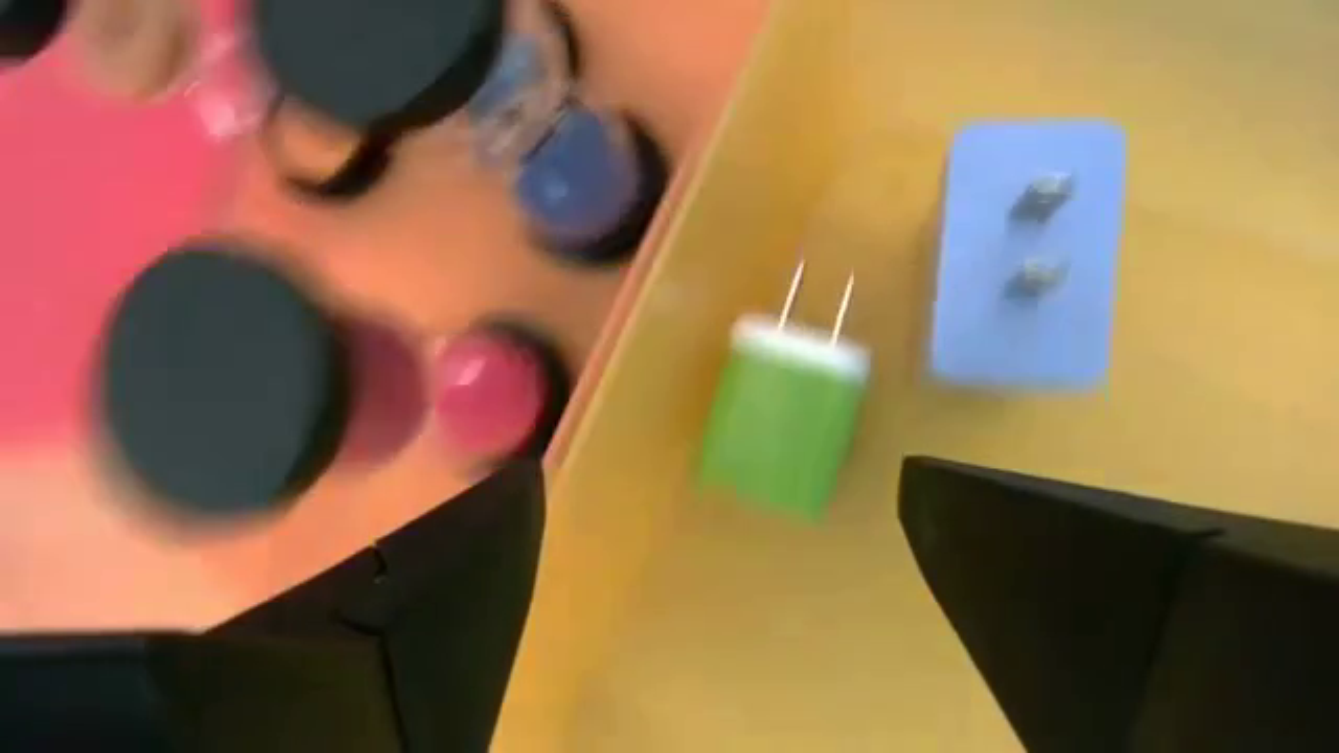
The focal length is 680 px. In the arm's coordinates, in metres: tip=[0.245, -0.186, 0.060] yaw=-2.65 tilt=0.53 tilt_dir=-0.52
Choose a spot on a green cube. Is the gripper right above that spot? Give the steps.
Green cube: pixel (785, 415)
Spot straight below the gripper: (770, 476)
Gap right in the picture ≈ 0.003 m
Gap up in the picture ≈ 0.014 m
Picture right, in the arm's axes = (cos(yaw), sin(yaw)) = (cos(-2.65), sin(-2.65)) = (-0.882, -0.472)
Picture up, in the arm's axes = (-sin(yaw), cos(yaw)) = (0.472, -0.882)
Move = gap right × picture right + gap up × picture up = 0.003 × (-0.882, -0.472) + 0.014 × (0.472, -0.882) = (0.004, -0.014) m
Target = tip + move = (0.245, -0.186) + (0.004, -0.014) = (0.249, -0.200) m
Length of the move = √(0.004² + (-0.014)²) = 0.015 m
Lined up (within 0.02 m)? 0.015 < 0.02, so yes
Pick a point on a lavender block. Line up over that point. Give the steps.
Lavender block: pixel (1028, 249)
Spot straight below the gripper: (770, 476)
Gap right in the picture ≈ 0.047 m
Gap up in the picture ≈ 0.041 m
Picture right, in the arm's axes = (cos(yaw), sin(yaw)) = (cos(-2.65), sin(-2.65)) = (-0.882, -0.472)
Picture up, in the arm's axes = (-sin(yaw), cos(yaw)) = (0.472, -0.882)
Move = gap right × picture right + gap up × picture up = 0.047 × (-0.882, -0.472) + 0.041 × (0.472, -0.882) = (-0.022, -0.058) m
Target = tip + move = (0.245, -0.186) + (-0.022, -0.058) = (0.223, -0.244) m
Length of the move = √((-0.022)² + (-0.058)²) = 0.062 m
Already lined up (within 0.02 m)? 0.062 ≥ 0.02, so no
